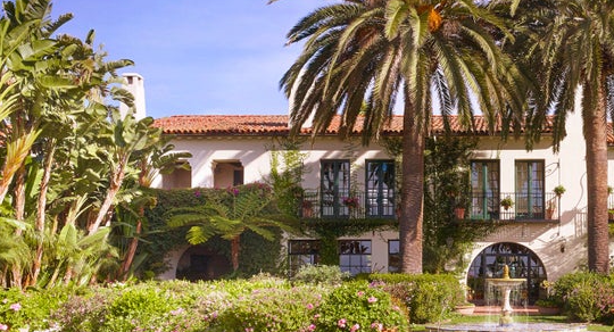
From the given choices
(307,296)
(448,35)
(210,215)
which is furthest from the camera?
(210,215)

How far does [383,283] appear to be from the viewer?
15.5 meters

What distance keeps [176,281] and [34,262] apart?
3015 mm

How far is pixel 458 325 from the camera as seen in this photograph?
42.3 feet

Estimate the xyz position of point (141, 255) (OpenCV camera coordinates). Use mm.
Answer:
(-4906, 2662, 20271)

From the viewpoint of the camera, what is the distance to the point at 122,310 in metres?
10.3

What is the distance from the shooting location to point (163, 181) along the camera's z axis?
24366 mm

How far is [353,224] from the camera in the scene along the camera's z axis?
2243 cm

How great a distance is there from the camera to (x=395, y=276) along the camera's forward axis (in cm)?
1660

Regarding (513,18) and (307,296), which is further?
(513,18)

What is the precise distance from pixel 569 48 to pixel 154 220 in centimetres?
1334

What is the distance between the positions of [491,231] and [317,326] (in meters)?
15.6

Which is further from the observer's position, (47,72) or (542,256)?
(542,256)

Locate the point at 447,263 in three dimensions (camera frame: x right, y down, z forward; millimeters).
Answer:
(4734, 3270, 22459)

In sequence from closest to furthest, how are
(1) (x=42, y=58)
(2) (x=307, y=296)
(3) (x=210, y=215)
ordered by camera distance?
1. (2) (x=307, y=296)
2. (1) (x=42, y=58)
3. (3) (x=210, y=215)

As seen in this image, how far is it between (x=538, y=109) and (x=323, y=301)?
40.2ft

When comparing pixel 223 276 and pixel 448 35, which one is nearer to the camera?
pixel 448 35

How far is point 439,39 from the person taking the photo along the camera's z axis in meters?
16.5

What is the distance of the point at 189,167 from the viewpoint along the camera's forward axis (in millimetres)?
21816

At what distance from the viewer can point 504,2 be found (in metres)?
17.6

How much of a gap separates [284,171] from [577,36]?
10.2 m

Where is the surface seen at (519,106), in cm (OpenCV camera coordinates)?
(550, -154, 1729)

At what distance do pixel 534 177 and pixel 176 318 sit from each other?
1642cm
